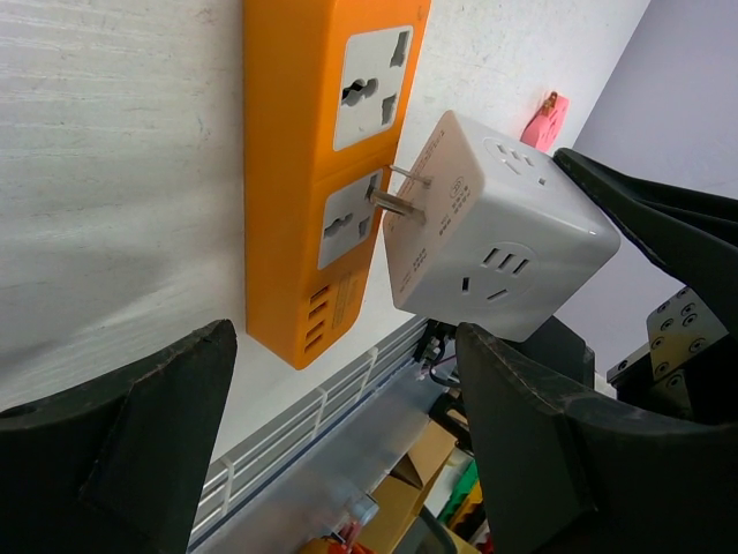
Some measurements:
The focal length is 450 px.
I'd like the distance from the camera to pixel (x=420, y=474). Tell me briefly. About 1198 millimeters from the camera.
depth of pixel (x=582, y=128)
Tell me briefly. Its depth is about 717 millimeters.
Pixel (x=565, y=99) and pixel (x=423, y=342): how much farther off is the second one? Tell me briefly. Looks like 120 millimeters.
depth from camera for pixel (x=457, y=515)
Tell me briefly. I'd say 2986 millimeters.
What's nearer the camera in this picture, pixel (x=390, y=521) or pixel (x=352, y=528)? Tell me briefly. I'd say pixel (x=352, y=528).
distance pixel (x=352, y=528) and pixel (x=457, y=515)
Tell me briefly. About 2446 millimeters, straight-line.
